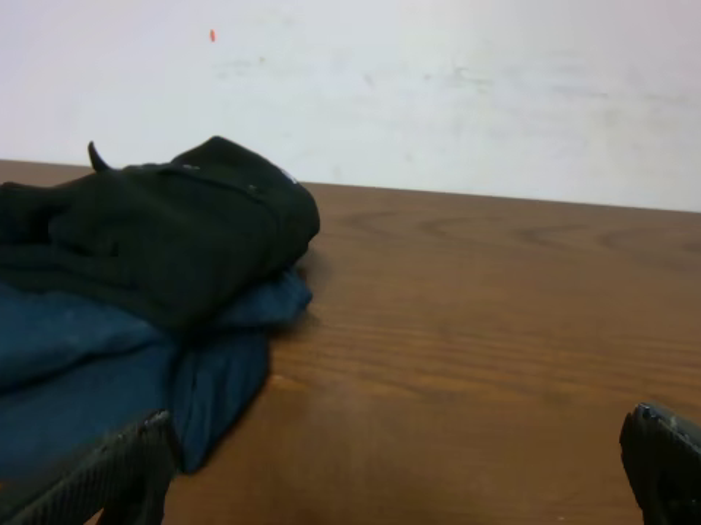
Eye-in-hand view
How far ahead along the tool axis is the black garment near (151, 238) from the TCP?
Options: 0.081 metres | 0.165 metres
0.165 metres
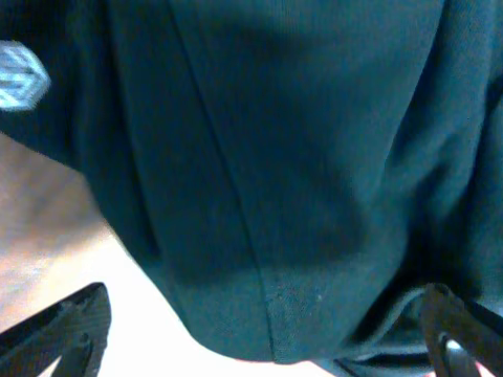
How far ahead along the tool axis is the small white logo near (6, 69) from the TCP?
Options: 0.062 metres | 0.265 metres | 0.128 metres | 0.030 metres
0.030 metres
